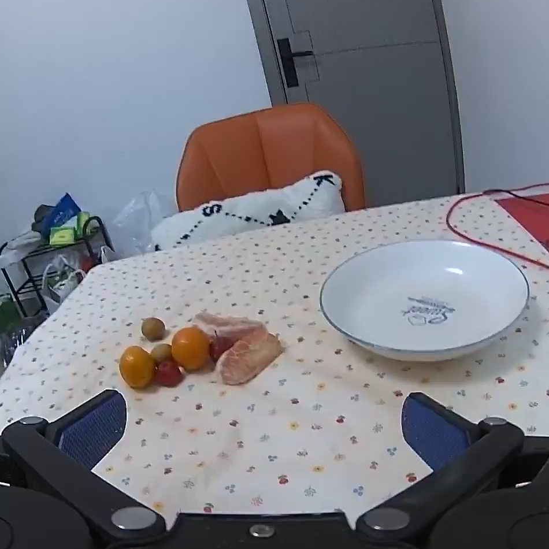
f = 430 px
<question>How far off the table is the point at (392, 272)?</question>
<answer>0.017 m.</answer>
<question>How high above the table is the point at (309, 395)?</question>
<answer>0.000 m.</answer>
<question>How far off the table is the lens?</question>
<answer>0.250 m.</answer>
